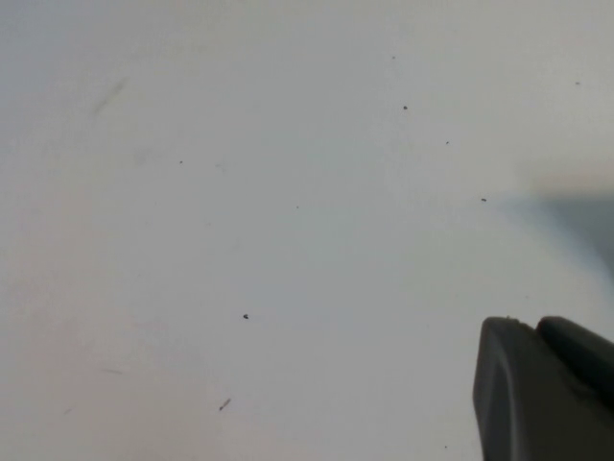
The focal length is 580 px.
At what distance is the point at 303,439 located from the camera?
0.777 feet

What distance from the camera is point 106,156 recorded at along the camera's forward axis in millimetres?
367

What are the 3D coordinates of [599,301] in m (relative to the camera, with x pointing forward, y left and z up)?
(0.272, -0.138, -0.029)

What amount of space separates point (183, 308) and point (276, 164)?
0.114 metres

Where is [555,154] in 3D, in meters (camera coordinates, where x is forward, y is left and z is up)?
(0.353, -0.152, 0.051)

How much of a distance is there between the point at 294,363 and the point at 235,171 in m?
0.139

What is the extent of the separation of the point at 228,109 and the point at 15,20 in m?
0.231

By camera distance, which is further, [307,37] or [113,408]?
[307,37]

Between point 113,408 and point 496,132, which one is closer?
point 113,408

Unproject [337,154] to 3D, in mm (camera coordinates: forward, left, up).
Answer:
(363, -21, 53)

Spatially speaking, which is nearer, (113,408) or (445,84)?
(113,408)

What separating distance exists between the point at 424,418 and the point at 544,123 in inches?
8.90

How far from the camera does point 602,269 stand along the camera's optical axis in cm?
28.5

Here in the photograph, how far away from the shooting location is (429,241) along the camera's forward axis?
30.7 centimetres

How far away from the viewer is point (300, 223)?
1.056 feet

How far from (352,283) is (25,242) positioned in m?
0.184

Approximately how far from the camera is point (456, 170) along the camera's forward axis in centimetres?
34.6

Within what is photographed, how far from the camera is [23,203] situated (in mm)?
345

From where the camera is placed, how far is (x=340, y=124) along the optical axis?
38.1 cm

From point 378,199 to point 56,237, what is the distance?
183 millimetres

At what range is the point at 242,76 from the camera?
0.421 m
